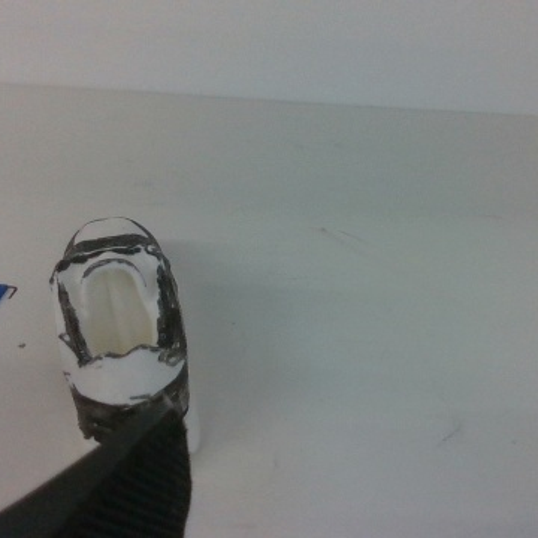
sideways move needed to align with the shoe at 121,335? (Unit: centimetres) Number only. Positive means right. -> -9.7
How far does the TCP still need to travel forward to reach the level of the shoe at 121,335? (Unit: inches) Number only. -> 5.1
